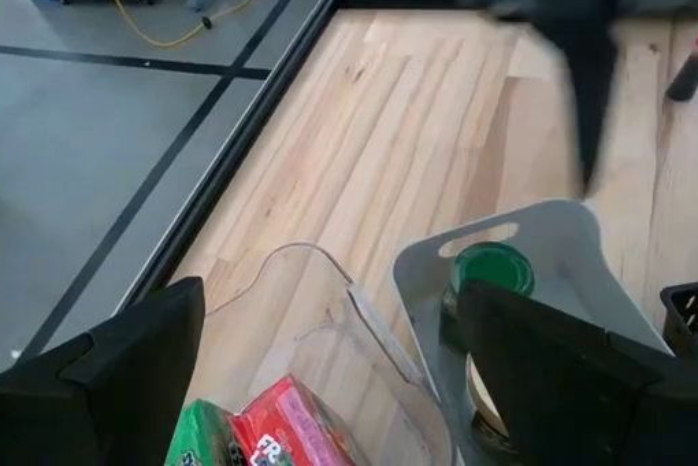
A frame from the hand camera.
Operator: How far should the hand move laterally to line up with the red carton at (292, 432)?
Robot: 11 millimetres left
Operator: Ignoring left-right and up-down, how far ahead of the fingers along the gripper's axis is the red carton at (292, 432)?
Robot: 73 millimetres
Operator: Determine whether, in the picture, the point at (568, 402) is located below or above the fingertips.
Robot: below
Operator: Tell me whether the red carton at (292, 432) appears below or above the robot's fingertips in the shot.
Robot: below
